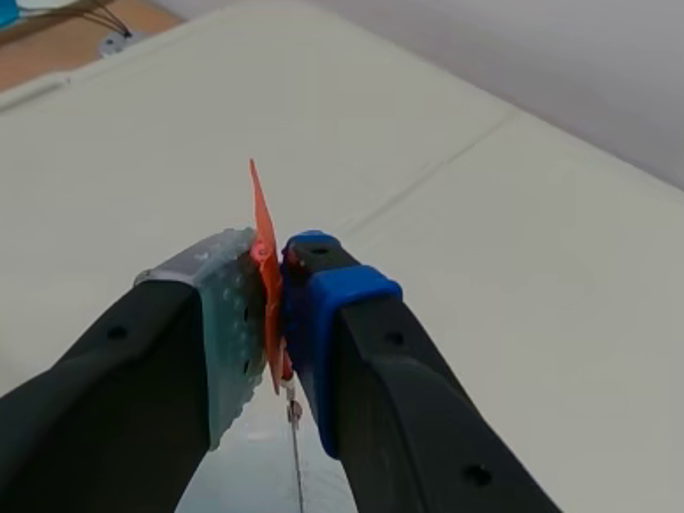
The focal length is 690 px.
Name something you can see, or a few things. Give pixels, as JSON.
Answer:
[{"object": "orange handle", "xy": [264, 246]}, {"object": "thin wire", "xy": [296, 457]}]

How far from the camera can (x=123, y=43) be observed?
965 millimetres

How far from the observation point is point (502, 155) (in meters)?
0.48

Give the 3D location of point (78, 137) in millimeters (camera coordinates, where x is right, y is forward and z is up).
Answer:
(-183, 474, 82)

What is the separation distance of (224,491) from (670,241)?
1.006 feet

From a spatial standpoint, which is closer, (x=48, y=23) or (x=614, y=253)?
(x=614, y=253)

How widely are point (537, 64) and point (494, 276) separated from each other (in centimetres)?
32.0

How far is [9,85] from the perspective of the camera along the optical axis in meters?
0.89

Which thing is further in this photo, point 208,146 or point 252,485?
point 208,146

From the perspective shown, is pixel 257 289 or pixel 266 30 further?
pixel 266 30

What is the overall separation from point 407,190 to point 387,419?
0.38 m

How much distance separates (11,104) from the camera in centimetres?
51.0

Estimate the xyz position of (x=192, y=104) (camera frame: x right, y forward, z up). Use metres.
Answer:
(-0.111, 0.509, 0.113)

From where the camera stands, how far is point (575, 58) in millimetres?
612

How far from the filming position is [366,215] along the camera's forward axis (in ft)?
1.44

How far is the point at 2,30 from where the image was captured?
954 mm

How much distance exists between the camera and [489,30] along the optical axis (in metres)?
0.66

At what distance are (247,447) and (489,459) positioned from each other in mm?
275
